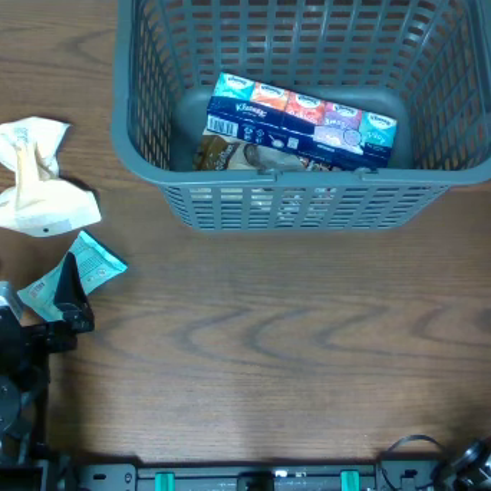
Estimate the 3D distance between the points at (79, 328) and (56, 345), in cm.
3.2
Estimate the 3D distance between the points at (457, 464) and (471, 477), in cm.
2.9
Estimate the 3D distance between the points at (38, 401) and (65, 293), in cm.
11.2
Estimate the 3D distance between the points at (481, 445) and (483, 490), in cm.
4.7
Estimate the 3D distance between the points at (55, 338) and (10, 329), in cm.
4.7
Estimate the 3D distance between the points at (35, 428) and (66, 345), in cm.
9.8
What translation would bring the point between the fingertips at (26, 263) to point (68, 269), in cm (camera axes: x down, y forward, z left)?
0.5, -2.2, -5.3
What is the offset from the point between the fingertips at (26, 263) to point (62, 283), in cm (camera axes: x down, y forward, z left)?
2.0, -4.3, -5.3
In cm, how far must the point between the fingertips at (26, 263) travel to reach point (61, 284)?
7.1
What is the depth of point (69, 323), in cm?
71.4
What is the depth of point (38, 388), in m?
0.669
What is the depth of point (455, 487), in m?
0.746
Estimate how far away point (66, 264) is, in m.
0.727
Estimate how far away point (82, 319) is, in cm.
70.6
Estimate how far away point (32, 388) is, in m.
0.664
